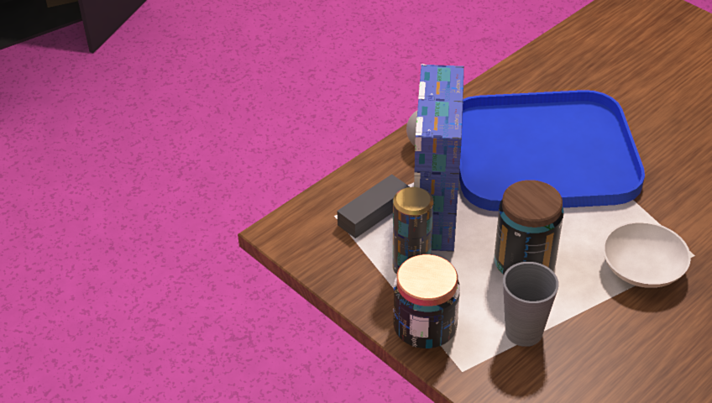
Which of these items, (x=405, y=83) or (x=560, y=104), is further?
(x=405, y=83)

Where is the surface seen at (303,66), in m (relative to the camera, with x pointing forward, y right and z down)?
(3.240, -0.150, -0.385)

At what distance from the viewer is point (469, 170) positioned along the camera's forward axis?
5.646 ft

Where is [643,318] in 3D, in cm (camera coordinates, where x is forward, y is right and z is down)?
(151.1, 38.3, 15.6)

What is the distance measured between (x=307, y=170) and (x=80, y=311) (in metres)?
0.691

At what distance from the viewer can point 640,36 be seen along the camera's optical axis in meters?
1.965

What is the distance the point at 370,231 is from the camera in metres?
1.635

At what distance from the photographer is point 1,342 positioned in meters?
2.532

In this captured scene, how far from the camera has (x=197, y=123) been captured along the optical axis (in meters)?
3.065

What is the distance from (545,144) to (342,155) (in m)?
1.249

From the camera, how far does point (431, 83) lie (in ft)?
5.050

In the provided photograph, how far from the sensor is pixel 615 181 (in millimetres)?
1698

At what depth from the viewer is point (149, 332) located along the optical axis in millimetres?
2545

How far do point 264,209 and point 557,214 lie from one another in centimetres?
142.7

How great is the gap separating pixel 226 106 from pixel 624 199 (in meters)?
1.657

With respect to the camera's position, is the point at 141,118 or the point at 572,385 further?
the point at 141,118

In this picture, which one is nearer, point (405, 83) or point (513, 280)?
point (513, 280)
